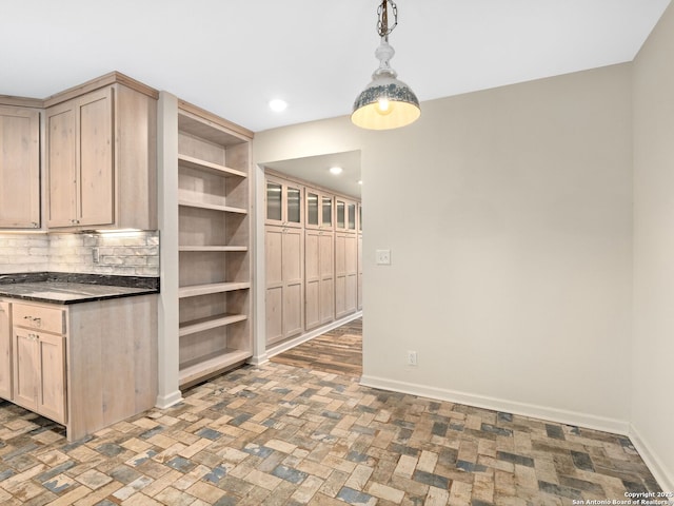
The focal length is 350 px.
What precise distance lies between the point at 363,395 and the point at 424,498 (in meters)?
1.21

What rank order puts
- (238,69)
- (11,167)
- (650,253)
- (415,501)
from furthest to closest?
(11,167) → (238,69) → (650,253) → (415,501)

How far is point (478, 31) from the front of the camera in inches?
78.8

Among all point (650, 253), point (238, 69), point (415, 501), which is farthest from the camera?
point (238, 69)

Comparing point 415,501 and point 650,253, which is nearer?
point 415,501

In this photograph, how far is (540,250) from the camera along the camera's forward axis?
2.54 m

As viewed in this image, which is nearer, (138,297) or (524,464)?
(524,464)

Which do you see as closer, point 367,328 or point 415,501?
point 415,501

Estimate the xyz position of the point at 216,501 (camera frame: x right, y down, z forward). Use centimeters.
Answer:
(-60, 123, 174)

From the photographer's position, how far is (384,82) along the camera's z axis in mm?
1572

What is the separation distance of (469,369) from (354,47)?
246 centimetres

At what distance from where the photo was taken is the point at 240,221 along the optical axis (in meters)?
3.72

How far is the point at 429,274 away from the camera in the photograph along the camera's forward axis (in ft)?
9.53

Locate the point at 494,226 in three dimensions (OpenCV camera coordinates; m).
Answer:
(1.20, -0.20, 2.67)

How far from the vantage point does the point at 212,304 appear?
3.67 m

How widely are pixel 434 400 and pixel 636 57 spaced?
276 centimetres

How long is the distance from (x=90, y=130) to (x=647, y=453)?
4248mm

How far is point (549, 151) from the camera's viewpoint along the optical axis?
2.51 metres

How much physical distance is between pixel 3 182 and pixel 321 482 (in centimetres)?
336

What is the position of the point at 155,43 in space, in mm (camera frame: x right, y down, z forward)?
(-1099, -1265, 2123)

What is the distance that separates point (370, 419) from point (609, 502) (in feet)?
4.51

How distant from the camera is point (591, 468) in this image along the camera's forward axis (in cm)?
197

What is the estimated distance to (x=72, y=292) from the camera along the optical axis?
2.56 meters
